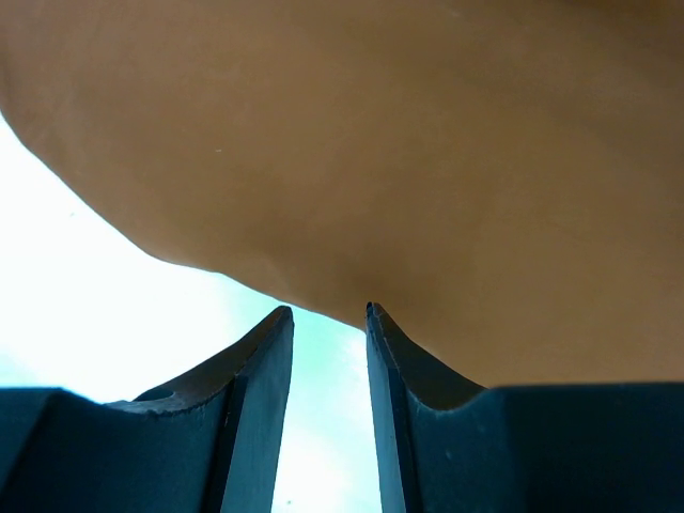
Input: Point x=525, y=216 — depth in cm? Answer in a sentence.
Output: Point x=525, y=216 sits about 22.7 cm away.
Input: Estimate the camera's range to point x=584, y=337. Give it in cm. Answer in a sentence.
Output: That's 22.7 cm.
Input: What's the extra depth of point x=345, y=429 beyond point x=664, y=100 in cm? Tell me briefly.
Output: Roughly 8.2 cm.
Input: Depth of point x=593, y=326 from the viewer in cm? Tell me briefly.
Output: Maybe 22.6 cm.
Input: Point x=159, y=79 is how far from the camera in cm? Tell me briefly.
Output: Depth: 27.1 cm.
